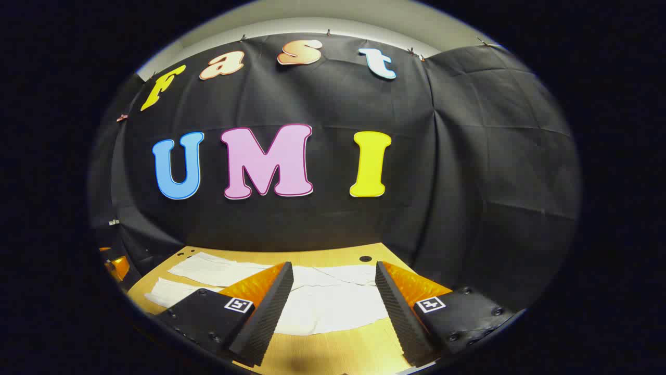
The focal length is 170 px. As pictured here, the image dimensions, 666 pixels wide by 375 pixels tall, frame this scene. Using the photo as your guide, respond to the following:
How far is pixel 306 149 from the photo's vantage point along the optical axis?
630 millimetres

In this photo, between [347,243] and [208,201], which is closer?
[208,201]

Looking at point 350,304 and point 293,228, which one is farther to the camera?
point 293,228

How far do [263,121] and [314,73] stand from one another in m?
0.332

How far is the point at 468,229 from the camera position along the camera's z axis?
60.0 cm

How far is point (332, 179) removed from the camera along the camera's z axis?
0.688 metres

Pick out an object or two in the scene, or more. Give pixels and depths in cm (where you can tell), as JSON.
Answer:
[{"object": "trousers", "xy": [333, 308], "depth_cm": 36.9}, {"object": "table", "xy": [333, 353]}]

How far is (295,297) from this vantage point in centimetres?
41.4

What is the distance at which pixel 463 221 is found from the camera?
62.3 cm

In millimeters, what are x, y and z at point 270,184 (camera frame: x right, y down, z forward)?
(-251, -32, 628)

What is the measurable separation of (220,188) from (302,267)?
0.503 metres

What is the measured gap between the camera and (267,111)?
21.75 inches

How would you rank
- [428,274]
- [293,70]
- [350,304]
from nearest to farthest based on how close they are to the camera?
[350,304], [293,70], [428,274]

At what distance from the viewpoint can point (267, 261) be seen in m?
0.634

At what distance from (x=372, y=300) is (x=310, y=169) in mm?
581

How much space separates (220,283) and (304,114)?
0.795 meters

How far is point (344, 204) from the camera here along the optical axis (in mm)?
729

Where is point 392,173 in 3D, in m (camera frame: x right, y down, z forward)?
(0.274, -0.099, 0.747)
